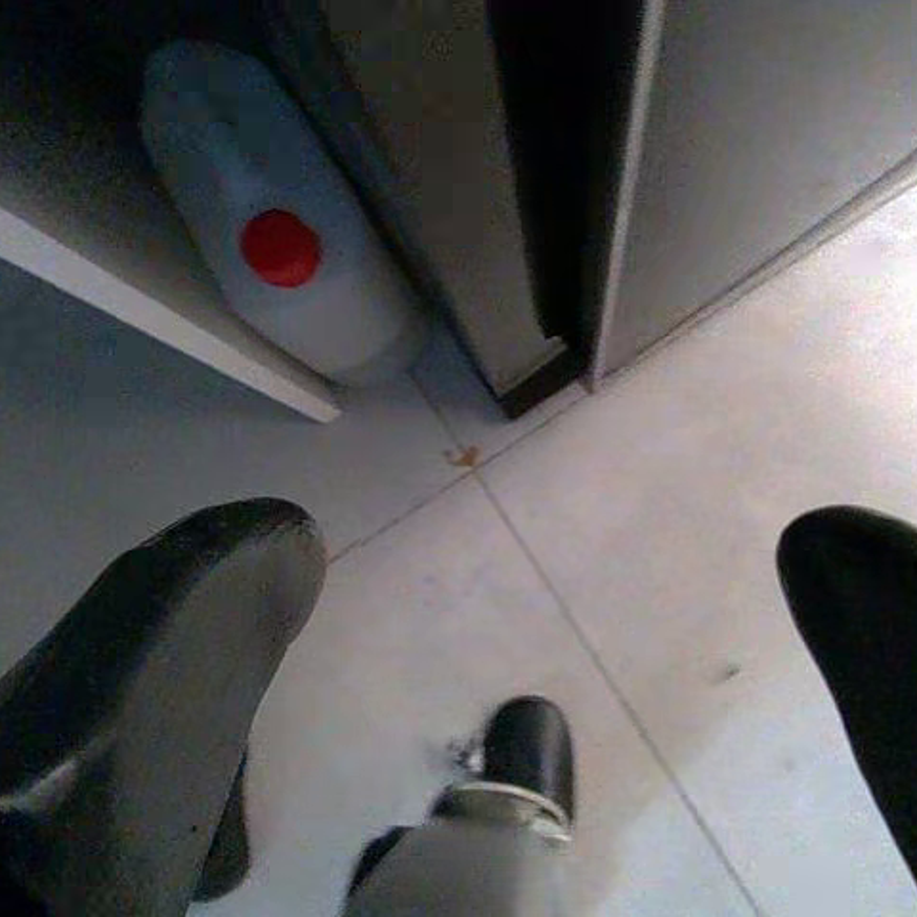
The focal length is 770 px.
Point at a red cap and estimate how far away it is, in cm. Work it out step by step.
Location: (281, 247)
Edge pixels: (252, 219), (310, 277)
Size in the image = √((310 - 252)² + (277 - 219)²) = 82 px
Real size ≈ 4.6 cm
Distance = focal length · real size / size in the image = 770 · 4.6 / 82 = 43.2 cm
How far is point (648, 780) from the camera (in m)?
0.607
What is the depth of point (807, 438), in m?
0.624
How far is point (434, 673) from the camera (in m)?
0.643
